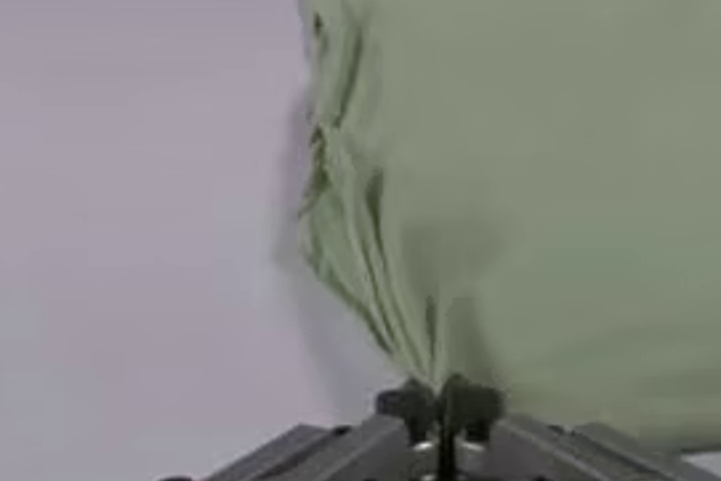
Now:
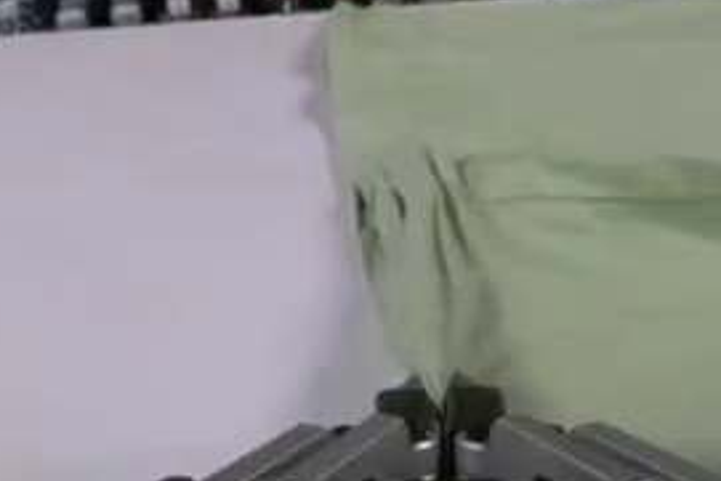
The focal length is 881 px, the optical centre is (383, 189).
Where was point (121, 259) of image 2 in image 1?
[137, 85]
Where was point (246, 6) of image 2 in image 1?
out of view
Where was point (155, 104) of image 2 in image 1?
out of view
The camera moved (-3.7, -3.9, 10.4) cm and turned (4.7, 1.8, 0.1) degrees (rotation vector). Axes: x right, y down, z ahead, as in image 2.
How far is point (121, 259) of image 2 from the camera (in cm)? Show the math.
Match in image 1: (137, 85)
Lens distortion: small
Without the rotation = (137, 85) rotated by (-4.7, -1.8, -0.1) degrees = (108, 158)
Shift in y = 158 - 259 = -101 px
Pixels from centre = 158 - 189 = -31 px
Depth = (focal length * move down - pixels from centre * move ahead) / shift = (881 * (-3.9) - (-31) * 10.4) / (-101) = (-3435.9 - (-322.4)) / (-101) = -3113.5 / (-101) = 30.8 cm
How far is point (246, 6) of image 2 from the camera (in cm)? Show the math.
Match in image 1: out of view, so can't triangulate
Depth by eye ≈ 124.1 cm
